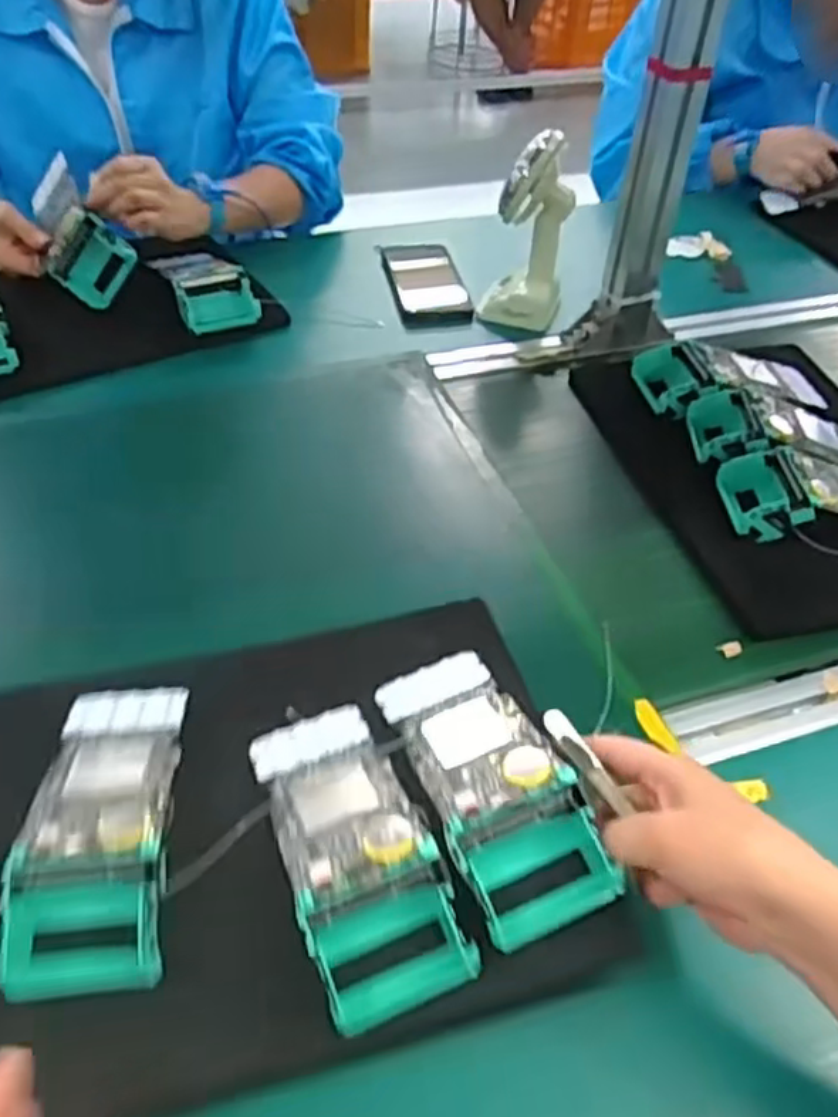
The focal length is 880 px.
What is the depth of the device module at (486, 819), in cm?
47.4
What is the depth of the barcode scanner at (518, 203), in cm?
87.3
